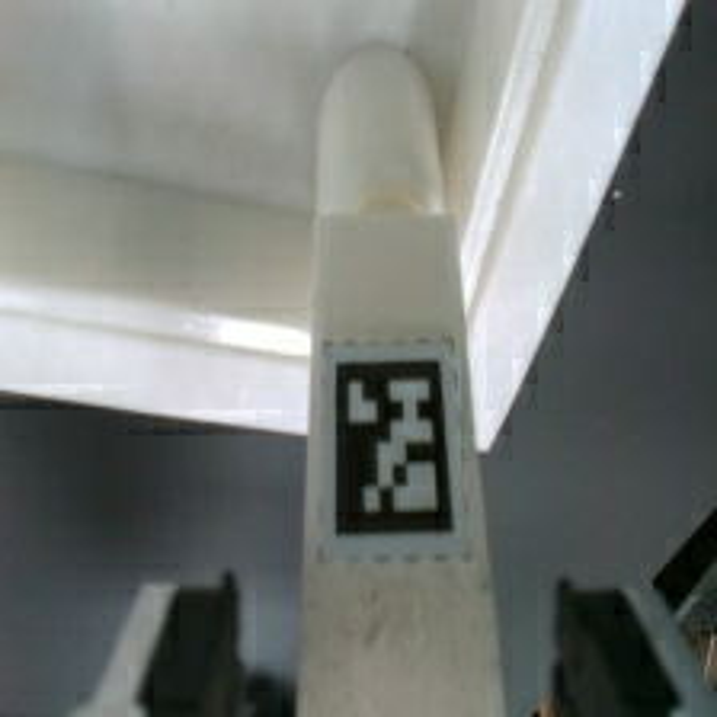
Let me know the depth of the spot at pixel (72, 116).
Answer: Approximately 13.6 cm
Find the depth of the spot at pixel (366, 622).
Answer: Approximately 8.2 cm
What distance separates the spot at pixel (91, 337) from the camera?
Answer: Approximately 13.6 cm
